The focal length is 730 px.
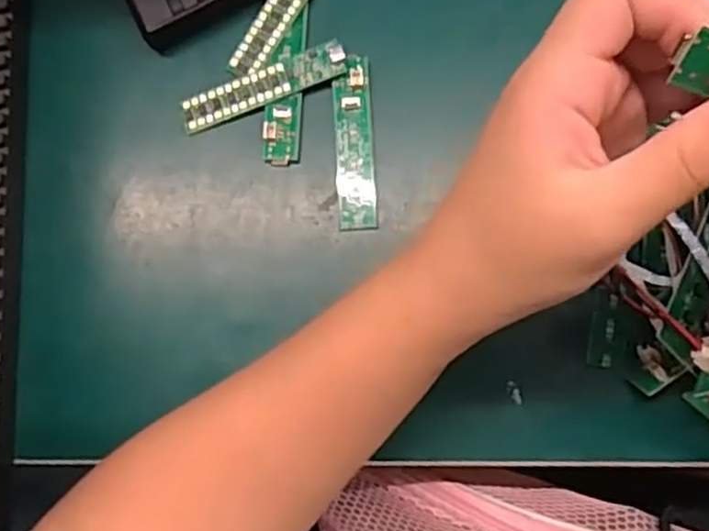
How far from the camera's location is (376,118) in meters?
0.344

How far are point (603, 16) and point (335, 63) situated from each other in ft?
0.573

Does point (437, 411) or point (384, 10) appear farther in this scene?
point (384, 10)

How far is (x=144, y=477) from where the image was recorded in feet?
0.910

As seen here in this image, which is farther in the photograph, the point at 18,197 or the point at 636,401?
the point at 18,197

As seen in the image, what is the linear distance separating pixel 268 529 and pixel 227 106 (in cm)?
19.3

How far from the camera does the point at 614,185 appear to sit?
0.627ft

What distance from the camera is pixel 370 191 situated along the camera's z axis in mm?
339

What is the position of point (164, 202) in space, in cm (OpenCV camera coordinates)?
(-9.2, -3.1, 35.0)

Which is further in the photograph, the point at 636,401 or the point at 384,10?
the point at 384,10

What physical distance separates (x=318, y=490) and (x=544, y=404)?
0.355 feet

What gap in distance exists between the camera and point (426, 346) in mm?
236

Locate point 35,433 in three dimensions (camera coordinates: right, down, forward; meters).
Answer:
(-0.150, 0.079, 0.343)

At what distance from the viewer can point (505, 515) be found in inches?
13.49

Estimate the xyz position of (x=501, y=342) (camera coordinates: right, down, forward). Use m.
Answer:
(0.065, 0.034, 0.322)

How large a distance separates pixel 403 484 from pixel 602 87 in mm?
239

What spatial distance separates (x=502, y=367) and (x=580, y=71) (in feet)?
0.535

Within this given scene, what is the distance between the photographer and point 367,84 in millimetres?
345

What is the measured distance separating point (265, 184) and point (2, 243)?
0.124 metres

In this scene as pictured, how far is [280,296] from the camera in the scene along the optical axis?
341mm

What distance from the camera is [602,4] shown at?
186 millimetres
